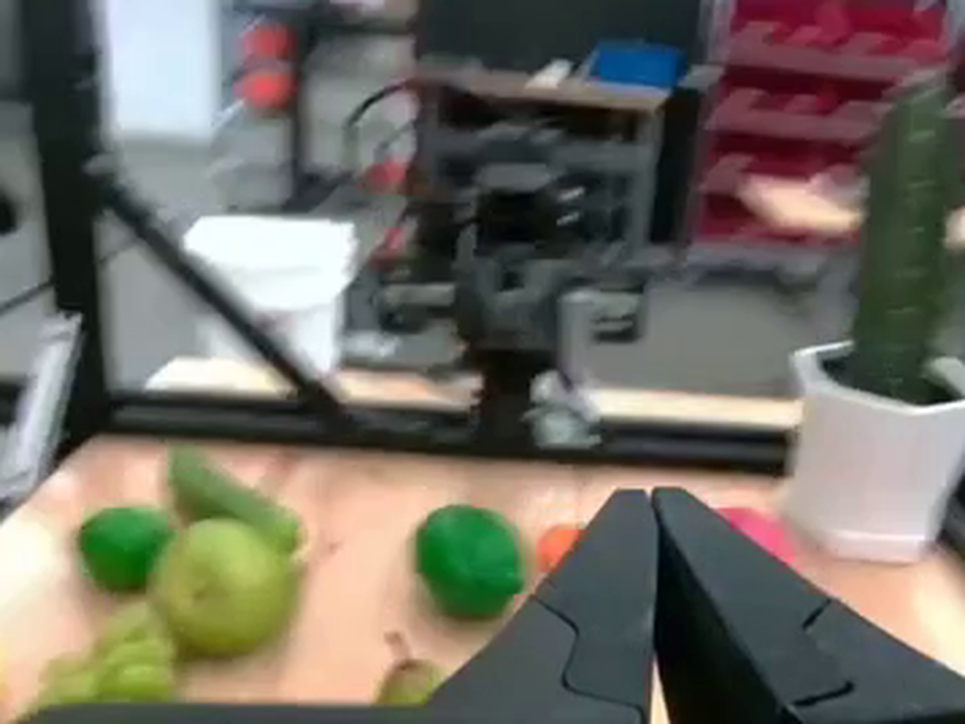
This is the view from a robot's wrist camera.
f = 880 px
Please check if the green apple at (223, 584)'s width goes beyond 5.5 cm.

Yes

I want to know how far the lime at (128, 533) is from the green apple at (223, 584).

10.6 cm

